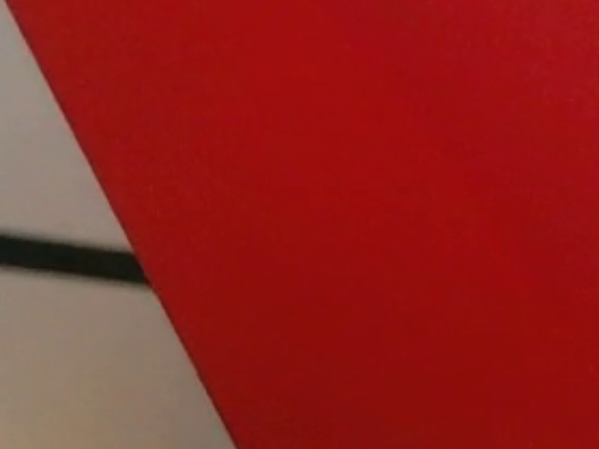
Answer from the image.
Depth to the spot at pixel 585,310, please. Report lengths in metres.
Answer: 0.094
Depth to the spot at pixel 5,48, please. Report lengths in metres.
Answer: 0.090
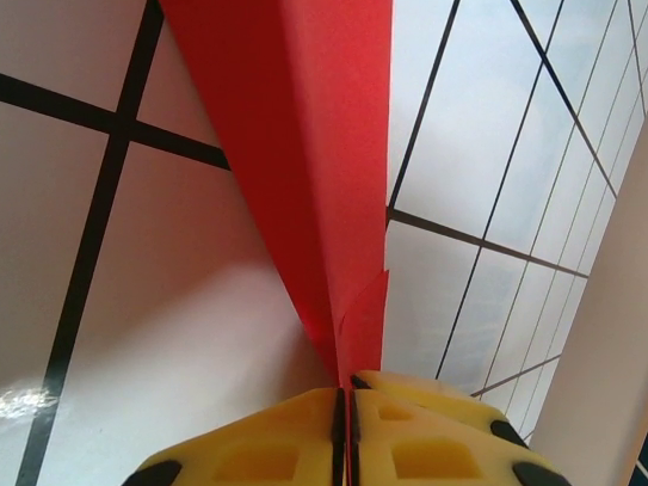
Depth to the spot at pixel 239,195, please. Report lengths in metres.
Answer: 0.113
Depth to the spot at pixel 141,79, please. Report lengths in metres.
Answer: 0.087
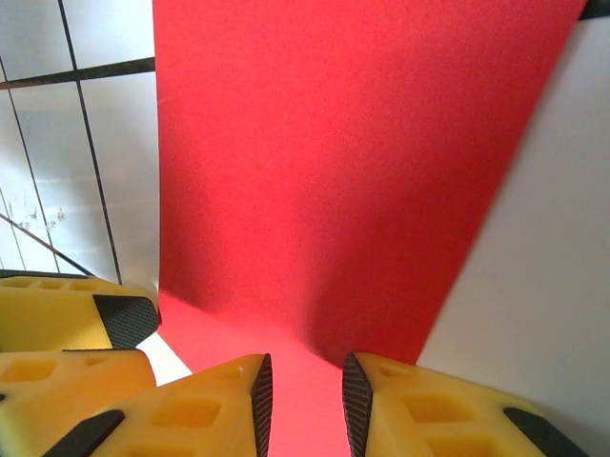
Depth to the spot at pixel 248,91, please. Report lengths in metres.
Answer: 0.086
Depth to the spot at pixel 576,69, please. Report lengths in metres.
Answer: 0.049
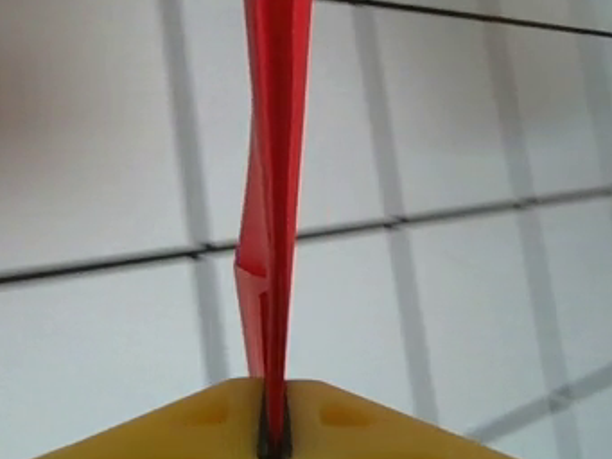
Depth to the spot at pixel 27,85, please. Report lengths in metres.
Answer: 0.212
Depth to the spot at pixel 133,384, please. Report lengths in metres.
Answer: 0.227
